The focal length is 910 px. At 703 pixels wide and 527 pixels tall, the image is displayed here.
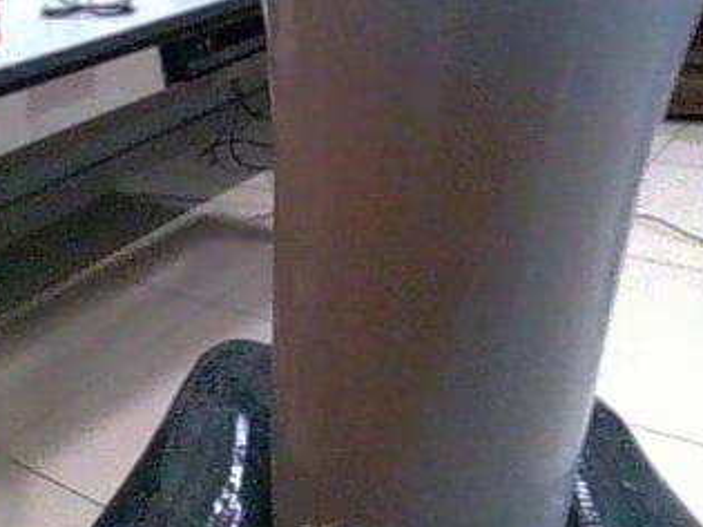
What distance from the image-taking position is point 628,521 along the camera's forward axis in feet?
0.211

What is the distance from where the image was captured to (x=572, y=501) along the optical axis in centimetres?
6.6

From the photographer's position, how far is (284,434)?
0.058 metres

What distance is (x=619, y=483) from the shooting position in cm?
6.7

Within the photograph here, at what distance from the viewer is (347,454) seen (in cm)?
5.4

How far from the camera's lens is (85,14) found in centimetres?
98.8

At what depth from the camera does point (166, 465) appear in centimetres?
6.7

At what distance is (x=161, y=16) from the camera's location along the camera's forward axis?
0.947 meters
